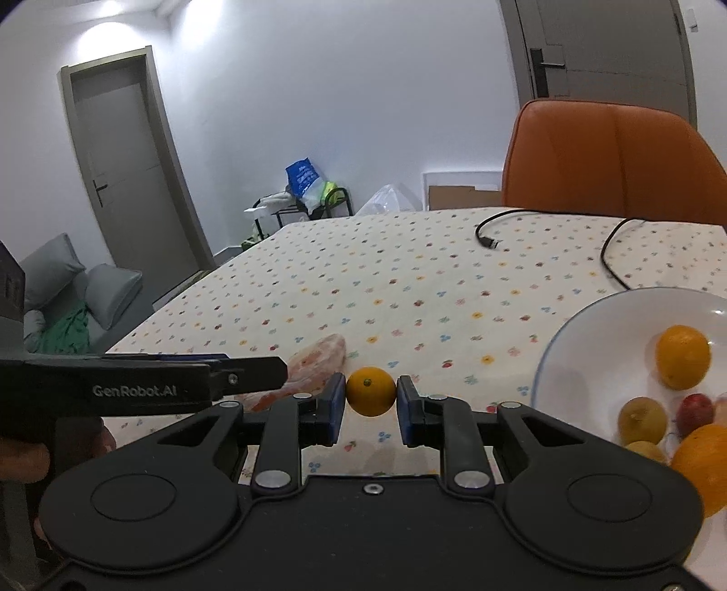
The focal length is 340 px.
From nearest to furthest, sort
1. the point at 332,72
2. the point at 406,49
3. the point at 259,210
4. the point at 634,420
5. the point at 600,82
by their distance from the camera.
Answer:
the point at 634,420 → the point at 600,82 → the point at 406,49 → the point at 332,72 → the point at 259,210

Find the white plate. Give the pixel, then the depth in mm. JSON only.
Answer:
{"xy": [586, 337], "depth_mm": 161}

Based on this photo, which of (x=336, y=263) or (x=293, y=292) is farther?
(x=336, y=263)

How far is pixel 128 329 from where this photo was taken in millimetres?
1296

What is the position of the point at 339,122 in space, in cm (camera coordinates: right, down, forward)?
(-19.0, -98.5, 168.4)

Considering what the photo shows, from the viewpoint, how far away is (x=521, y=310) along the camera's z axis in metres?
0.245

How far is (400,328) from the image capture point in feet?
0.851

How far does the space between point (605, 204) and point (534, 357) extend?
1.396 ft

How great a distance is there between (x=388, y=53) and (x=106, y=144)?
81.98 inches

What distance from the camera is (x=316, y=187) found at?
1828 millimetres

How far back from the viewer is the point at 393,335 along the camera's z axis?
0.255 meters

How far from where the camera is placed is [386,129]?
1.595 m

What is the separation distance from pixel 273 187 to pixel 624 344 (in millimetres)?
2297

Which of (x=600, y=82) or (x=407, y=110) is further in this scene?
(x=407, y=110)

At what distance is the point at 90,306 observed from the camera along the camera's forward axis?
134.0 cm

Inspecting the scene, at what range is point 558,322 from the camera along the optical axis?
8.73 inches

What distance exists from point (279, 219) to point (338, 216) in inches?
21.57

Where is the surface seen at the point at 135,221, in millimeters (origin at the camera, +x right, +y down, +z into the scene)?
(-1816, -608, 2070)
